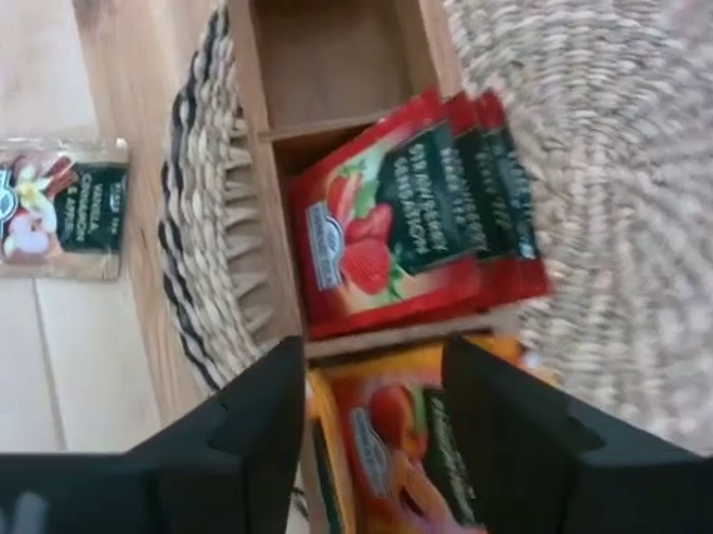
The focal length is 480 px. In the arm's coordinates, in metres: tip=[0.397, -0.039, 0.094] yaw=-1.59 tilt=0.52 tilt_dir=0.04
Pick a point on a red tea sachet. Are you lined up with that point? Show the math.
Red tea sachet: pixel (388, 261)
Going straight down, the gripper lands at: (365, 350)
Gap right in the image ≈ 0.007 m
Gap up in the image ≈ 0.028 m
Image right, in the arm's axes = (cos(yaw), sin(yaw)) = (cos(-1.59), sin(-1.59)) = (-0.019, -1.000)
Image up, in the arm's axes = (-sin(yaw), cos(yaw)) = (1.000, -0.019)
Move = gap right × image right + gap up × image up = 0.007 × (-0.019, -1.000) + 0.028 × (1.000, -0.019) = (0.028, -0.008) m
New position = tip + move = (0.397, -0.039) + (0.028, -0.008) = (0.425, -0.047) m
Distance to move = √(0.028² + (-0.008)²) = 0.029 m
Lined up (within 0.02 m)? 0.029 ≥ 0.02, so no
